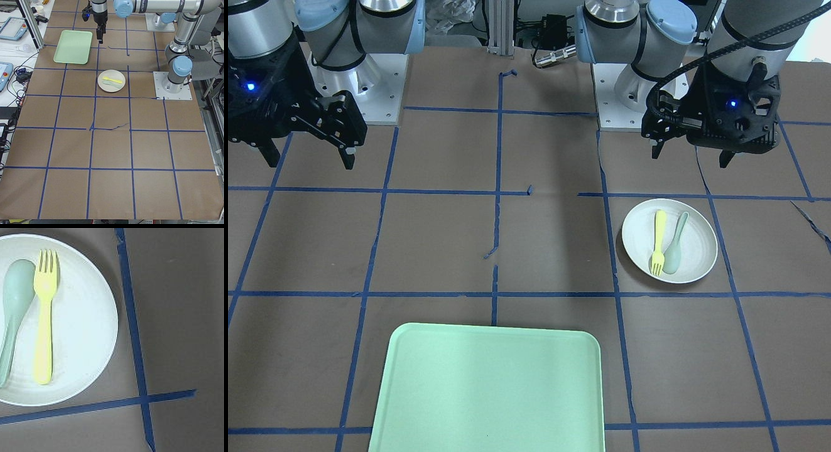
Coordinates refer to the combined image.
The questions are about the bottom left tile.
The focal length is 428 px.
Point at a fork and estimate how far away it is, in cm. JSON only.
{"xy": [44, 323], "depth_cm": 48.1}
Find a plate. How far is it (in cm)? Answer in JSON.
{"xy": [80, 339], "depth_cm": 49.3}
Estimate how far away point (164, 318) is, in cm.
48.7
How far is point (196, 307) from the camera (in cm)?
48.1
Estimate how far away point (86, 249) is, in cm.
46.8
